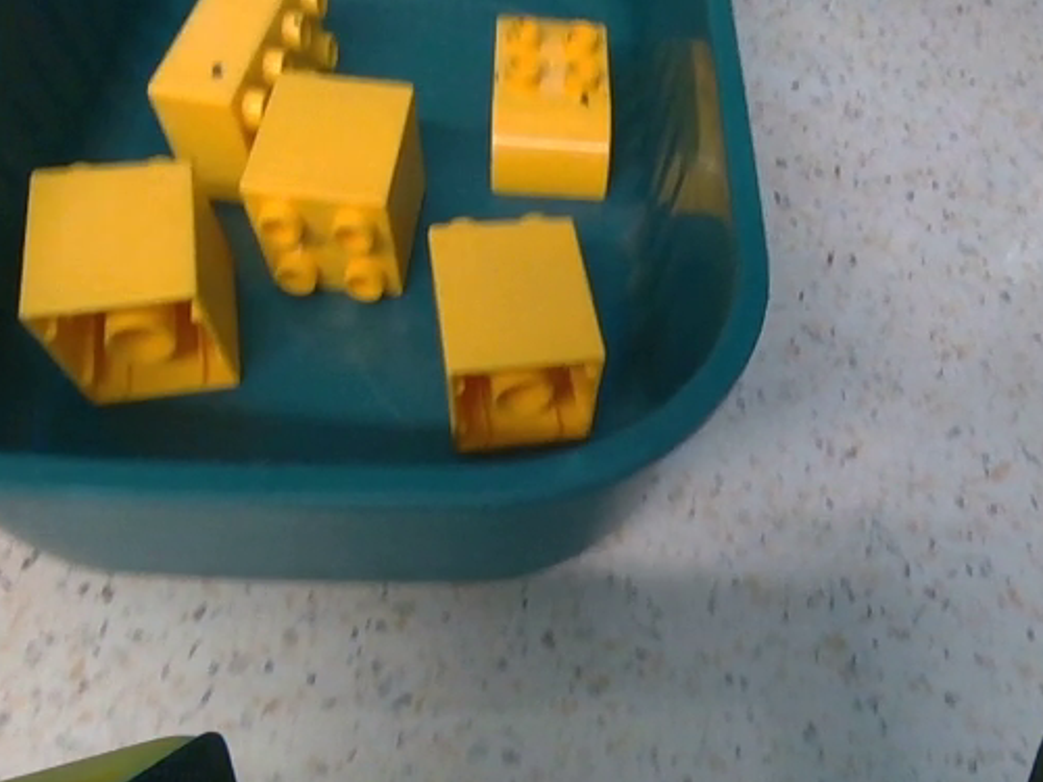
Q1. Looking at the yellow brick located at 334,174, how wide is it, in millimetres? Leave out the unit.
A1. 44

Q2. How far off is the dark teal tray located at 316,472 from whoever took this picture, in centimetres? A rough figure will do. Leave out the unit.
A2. 11

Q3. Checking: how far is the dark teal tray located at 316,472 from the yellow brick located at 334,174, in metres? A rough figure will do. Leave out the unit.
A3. 0.10

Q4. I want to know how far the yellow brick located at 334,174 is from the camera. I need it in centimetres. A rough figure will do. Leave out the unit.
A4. 18

